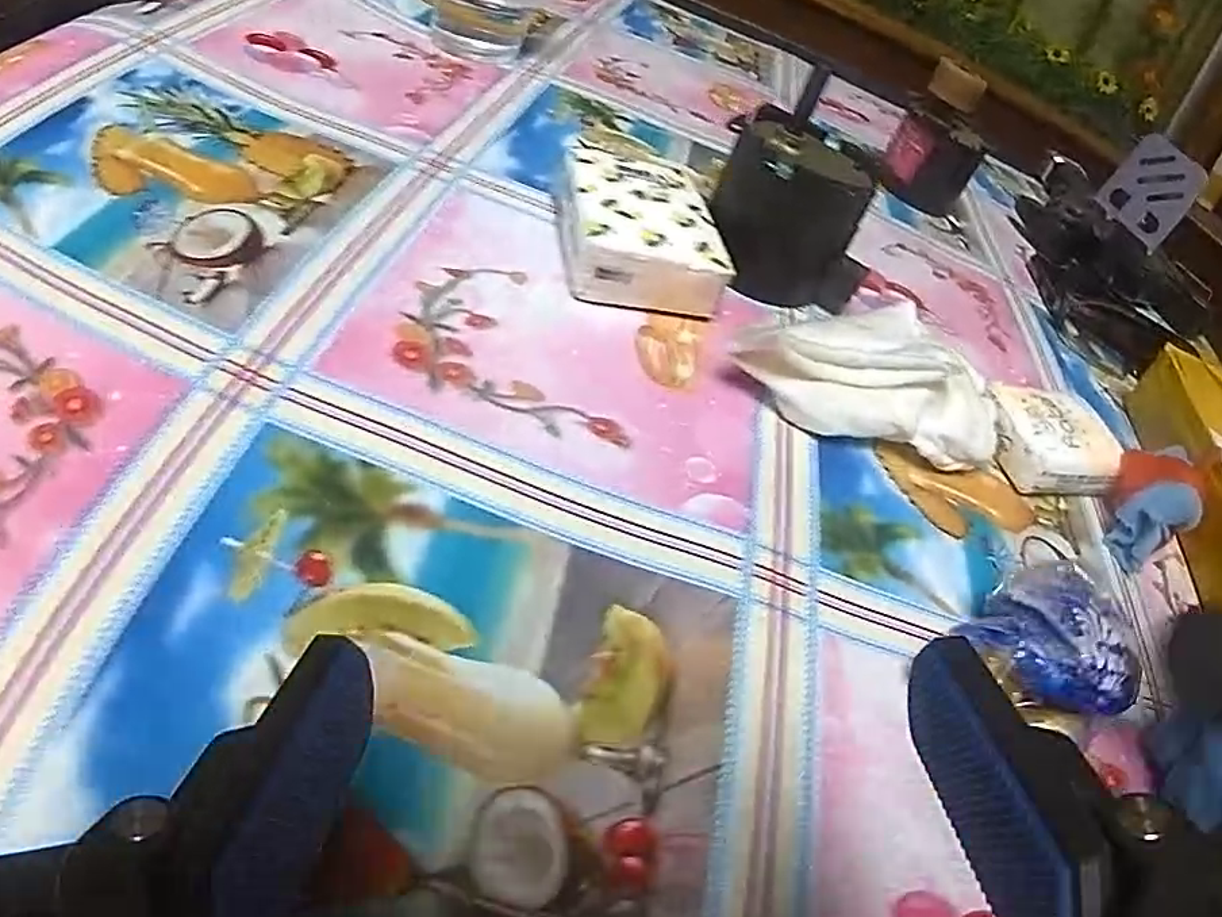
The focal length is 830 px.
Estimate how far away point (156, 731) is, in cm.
13.0
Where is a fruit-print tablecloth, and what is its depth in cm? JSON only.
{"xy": [12, 445], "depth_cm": 15.5}
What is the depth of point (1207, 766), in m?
0.184
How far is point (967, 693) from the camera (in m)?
0.100
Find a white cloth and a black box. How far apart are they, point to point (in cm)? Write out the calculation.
White cloth: pixel (864, 371), depth ≈ 27.7 cm
Black box: pixel (796, 208), depth ≈ 30.1 cm
Offset across the image ≈ 6.5 cm
Depth offset = 30.1 - 27.7 = 2.4 cm
Distance = √(offset across the image² + depth offset²) = √(6.5² + 2.4²) = 6.9 cm
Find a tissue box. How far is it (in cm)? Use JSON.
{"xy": [641, 242], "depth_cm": 27.6}
